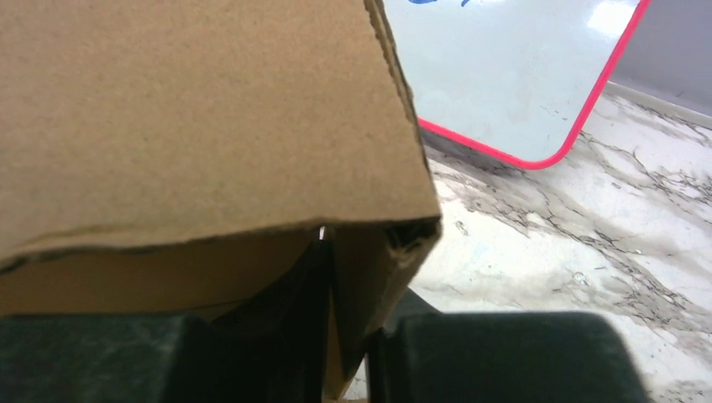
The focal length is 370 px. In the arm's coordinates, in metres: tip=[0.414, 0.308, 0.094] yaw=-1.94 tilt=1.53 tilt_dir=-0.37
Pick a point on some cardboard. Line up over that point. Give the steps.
Cardboard: at (208, 134)
Spot straight below the gripper: (332, 318)
Error right in the image ≈ -0.028 m
Error up in the image ≈ -0.036 m, ignoring height (the point only appears above the landing spot because of the viewpoint)
Image right, in the arm's axes = (cos(yaw), sin(yaw)) = (cos(-1.94), sin(-1.94)) = (-0.361, -0.933)
Image up, in the arm's axes = (-sin(yaw), cos(yaw)) = (0.933, -0.361)
Move = error right × image right + error up × image up = -0.028 × (-0.361, -0.933) + (-0.036) × (0.933, -0.361) = (-0.023, 0.039) m
New position = tip + move = (0.414, 0.308) + (-0.023, 0.039) = (0.391, 0.347) m
Distance to move = √((-0.023)² + 0.039²) = 0.045 m
Lined up before moving (within 0.02 m)? 0.045 ≥ 0.02, so no
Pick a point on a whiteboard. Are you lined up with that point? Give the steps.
Whiteboard: at (508, 60)
Spot straight below the gripper: (332, 318)
Error right in the image ≈ 0.109 m
Error up in the image ≈ 0.156 m
Image right, in the arm's axes = (cos(yaw), sin(yaw)) = (cos(-1.94), sin(-1.94)) = (-0.361, -0.933)
Image up, in the arm's axes = (-sin(yaw), cos(yaw)) = (0.933, -0.361)
Move = error right × image right + error up × image up = 0.109 × (-0.361, -0.933) + 0.156 × (0.933, -0.361) = (0.106, -0.158) m
New position = tip + move = (0.414, 0.308) + (0.106, -0.158) = (0.520, 0.150) m
Distance to move = √(0.106² + (-0.158)²) = 0.190 m
Lined up (within 0.02 m)? 0.190 ≥ 0.02, so no
